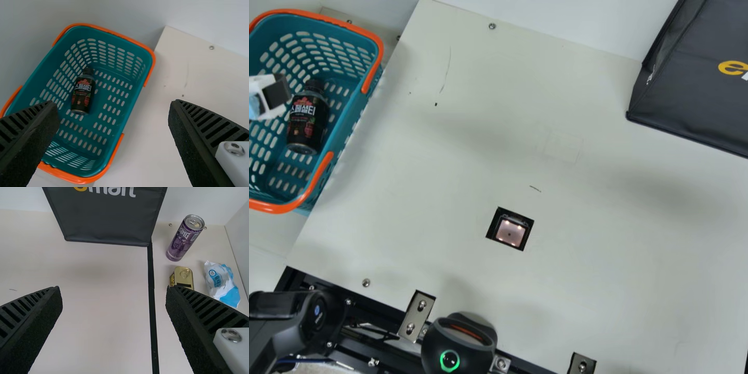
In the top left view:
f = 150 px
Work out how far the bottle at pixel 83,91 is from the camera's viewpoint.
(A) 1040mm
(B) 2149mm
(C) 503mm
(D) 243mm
(C)
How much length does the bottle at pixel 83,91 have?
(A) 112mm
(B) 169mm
(B)
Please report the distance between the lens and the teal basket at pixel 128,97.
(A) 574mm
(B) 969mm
(A)
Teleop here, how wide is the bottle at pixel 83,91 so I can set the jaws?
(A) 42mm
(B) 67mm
(B)
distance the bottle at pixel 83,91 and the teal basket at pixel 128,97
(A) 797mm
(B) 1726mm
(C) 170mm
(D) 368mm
(C)
